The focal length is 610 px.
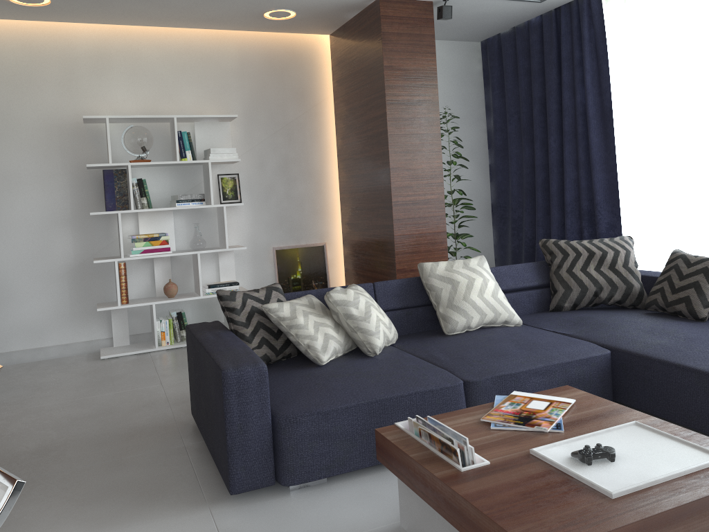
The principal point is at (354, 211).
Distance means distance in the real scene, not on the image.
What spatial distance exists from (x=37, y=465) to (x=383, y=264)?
270 cm

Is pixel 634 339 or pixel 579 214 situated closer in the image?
pixel 634 339

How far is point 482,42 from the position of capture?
6075 mm

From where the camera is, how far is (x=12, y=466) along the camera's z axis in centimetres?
271

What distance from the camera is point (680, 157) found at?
166 inches

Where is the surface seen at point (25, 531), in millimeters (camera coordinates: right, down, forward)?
(-1152, 1122, 2144)

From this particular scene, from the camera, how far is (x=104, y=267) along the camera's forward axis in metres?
4.85

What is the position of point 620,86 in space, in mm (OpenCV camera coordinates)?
(2014, -949, 4638)

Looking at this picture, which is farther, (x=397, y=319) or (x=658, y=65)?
(x=658, y=65)

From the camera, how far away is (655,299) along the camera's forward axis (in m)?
3.46

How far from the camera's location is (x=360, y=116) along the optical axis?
16.3 ft

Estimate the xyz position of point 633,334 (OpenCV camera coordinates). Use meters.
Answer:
(1.39, 0.61, 3.04)

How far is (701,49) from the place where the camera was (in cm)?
402

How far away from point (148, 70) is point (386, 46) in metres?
1.97

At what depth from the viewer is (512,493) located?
1.51 metres

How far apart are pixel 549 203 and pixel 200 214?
303 cm

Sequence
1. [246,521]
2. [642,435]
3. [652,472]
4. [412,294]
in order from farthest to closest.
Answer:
[412,294]
[246,521]
[642,435]
[652,472]

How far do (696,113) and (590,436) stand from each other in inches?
121

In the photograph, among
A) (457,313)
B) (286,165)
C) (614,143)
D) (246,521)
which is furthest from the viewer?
(286,165)

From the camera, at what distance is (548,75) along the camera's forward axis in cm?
521

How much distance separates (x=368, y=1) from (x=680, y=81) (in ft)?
7.46

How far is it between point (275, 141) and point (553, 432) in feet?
13.0

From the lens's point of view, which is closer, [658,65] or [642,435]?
[642,435]
